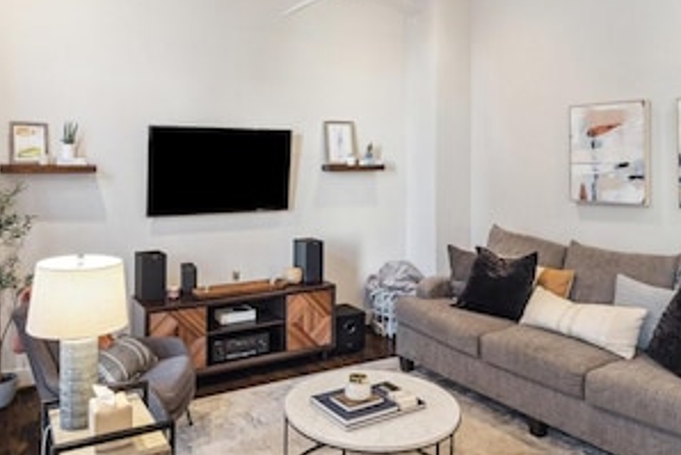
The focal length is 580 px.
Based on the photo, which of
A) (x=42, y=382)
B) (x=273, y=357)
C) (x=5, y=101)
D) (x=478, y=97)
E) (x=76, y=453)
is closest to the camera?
(x=76, y=453)

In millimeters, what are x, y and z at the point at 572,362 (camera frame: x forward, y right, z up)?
(3196, 1228, -691)

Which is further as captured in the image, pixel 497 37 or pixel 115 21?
pixel 497 37

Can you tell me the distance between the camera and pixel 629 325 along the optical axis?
10.8ft

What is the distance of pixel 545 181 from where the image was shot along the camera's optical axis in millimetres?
4659

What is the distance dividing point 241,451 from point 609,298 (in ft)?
7.89

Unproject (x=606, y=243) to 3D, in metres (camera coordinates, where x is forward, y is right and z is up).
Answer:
(4.29, 1.93, -0.09)

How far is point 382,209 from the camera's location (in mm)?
5329

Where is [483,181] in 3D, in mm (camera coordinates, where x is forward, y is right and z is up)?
(5214, 1282, 445)

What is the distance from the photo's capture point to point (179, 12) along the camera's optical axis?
4174 millimetres

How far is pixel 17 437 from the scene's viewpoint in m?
3.26

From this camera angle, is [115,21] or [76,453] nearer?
[76,453]

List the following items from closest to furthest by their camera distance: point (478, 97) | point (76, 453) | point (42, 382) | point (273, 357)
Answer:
point (76, 453), point (42, 382), point (273, 357), point (478, 97)

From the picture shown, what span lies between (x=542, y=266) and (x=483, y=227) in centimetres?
113

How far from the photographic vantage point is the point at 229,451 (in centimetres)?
317

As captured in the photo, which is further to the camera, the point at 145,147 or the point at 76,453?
the point at 145,147

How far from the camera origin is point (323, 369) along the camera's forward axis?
4.41 metres

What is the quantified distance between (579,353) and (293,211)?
249 cm

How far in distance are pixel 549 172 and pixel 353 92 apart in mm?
1797

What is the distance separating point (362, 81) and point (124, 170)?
7.32 feet

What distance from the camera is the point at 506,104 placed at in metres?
4.92

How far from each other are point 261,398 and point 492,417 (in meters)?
1.44

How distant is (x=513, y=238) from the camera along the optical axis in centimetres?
451
